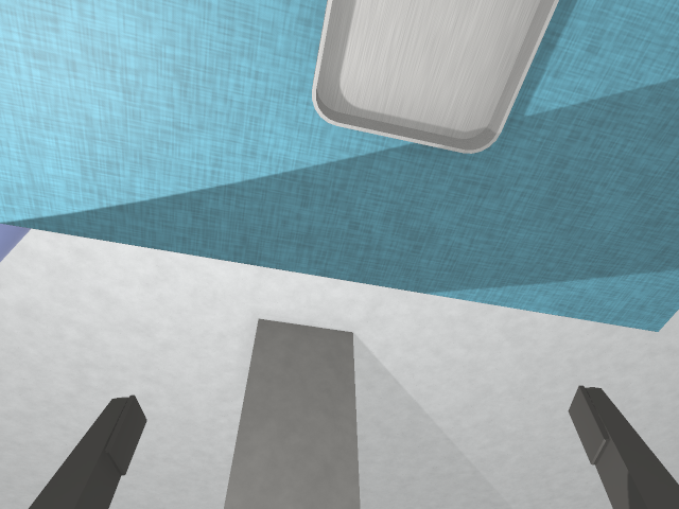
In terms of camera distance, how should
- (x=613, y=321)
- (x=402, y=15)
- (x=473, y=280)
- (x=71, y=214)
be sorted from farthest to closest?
(x=613, y=321)
(x=473, y=280)
(x=71, y=214)
(x=402, y=15)

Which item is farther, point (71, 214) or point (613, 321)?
point (613, 321)

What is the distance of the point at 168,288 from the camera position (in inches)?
61.47

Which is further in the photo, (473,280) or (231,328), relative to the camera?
(231,328)

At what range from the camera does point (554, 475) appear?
2362mm

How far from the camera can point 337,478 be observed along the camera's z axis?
4.099 ft

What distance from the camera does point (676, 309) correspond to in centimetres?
53.2

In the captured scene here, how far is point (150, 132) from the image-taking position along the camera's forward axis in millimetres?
400

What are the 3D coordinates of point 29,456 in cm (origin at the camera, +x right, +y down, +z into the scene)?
(-138.3, 90.3, 215.5)

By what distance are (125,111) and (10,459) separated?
2.435 metres

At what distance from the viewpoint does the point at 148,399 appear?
6.289ft

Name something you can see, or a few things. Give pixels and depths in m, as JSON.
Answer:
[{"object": "tray", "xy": [427, 67], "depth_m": 0.364}]

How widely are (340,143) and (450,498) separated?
259.2cm

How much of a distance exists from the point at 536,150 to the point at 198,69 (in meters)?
0.294

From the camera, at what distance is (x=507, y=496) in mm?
2491

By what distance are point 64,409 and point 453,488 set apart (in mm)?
1878

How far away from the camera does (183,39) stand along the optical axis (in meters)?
0.356

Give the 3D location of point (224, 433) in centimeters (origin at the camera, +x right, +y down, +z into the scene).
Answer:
(-50.2, 78.5, 207.2)
